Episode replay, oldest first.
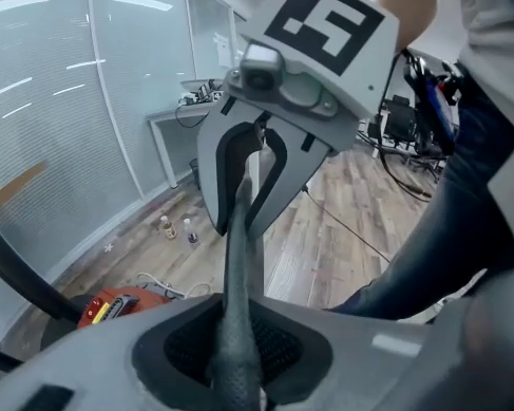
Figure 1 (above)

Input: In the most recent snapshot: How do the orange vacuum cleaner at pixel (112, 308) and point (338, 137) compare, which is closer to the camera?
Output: Of the orange vacuum cleaner at pixel (112, 308) and point (338, 137), the camera is closer to point (338, 137).
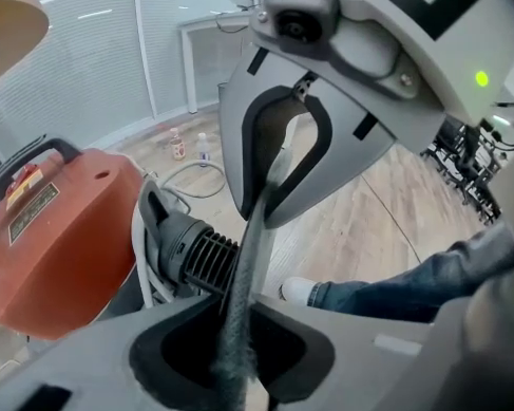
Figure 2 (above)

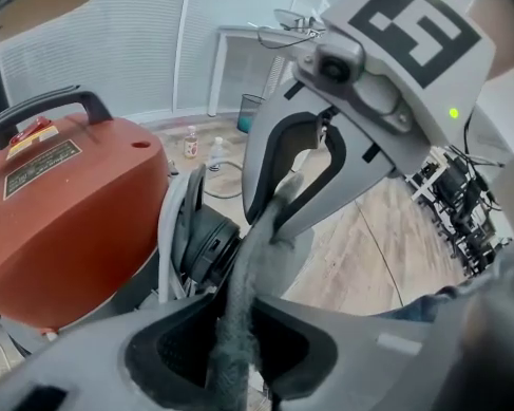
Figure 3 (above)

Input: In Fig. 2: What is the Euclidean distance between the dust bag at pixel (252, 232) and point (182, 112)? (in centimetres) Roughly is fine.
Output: The vector from the dust bag at pixel (252, 232) to point (182, 112) has a length of 154 cm.
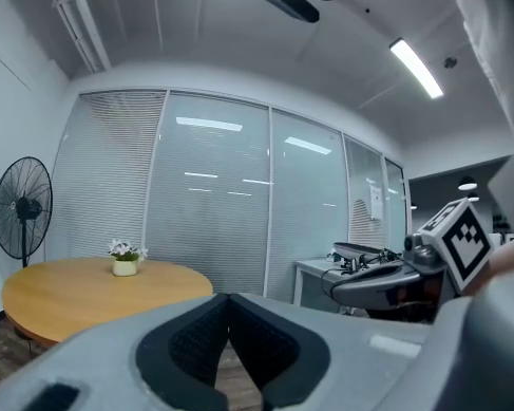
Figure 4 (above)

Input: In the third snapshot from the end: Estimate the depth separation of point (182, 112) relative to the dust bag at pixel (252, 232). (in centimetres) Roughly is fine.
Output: Taking the dust bag at pixel (252, 232) as the reference, point (182, 112) is farther away by 111 cm.
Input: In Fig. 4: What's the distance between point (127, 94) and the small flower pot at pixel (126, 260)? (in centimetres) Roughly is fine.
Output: The estimated distance from the small flower pot at pixel (126, 260) to point (127, 94) is 166 cm.
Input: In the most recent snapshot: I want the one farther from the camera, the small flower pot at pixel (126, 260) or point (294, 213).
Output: Of the small flower pot at pixel (126, 260) and point (294, 213), the more remote from the camera is point (294, 213).
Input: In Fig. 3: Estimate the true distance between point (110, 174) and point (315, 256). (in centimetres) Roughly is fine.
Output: Straight-line distance, point (110, 174) to point (315, 256): 71 cm.
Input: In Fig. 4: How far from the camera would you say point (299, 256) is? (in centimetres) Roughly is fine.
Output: Point (299, 256) sits 158 cm from the camera.
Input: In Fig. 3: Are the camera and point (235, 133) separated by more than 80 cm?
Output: yes
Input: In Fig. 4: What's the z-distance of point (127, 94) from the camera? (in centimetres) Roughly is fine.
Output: Point (127, 94) lies at roughly 111 cm from the camera.
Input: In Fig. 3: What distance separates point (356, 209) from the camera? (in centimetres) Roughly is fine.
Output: In camera coordinates, point (356, 209) has a depth of 105 cm.
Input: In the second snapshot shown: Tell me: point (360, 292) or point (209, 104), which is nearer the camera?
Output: The nearer to the camera, of point (360, 292) and point (209, 104), is point (360, 292).
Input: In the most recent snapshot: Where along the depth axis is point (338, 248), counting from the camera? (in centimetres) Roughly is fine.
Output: In camera coordinates, point (338, 248) has a depth of 127 cm.
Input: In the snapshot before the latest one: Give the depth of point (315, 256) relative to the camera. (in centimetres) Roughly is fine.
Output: Point (315, 256) appears at a camera distance of 65 cm.
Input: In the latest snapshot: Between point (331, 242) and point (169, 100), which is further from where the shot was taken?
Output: Comparing how far point (169, 100) and point (331, 242) are from the camera, the farther is point (331, 242).
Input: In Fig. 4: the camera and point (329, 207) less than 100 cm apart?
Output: no
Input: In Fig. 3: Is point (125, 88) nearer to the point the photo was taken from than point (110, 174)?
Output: no
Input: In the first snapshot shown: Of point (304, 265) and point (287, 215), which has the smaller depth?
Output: Depth-wise, of point (304, 265) and point (287, 215), the nearer is point (304, 265).
